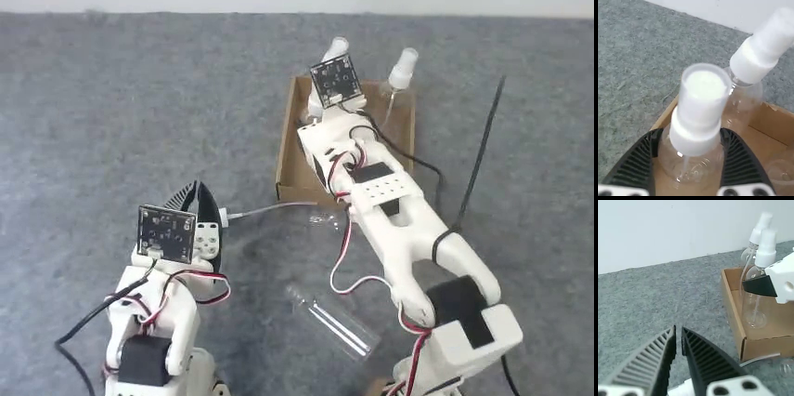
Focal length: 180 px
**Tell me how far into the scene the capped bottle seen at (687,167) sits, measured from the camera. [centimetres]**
12.7

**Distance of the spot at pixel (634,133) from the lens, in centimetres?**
25.1

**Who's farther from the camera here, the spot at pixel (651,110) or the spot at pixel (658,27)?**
spot at pixel (658,27)

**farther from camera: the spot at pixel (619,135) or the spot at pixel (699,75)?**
spot at pixel (619,135)

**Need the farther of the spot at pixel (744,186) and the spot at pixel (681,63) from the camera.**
spot at pixel (681,63)

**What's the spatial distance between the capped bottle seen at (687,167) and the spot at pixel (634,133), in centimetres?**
14.7

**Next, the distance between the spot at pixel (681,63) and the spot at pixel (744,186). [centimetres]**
28.1

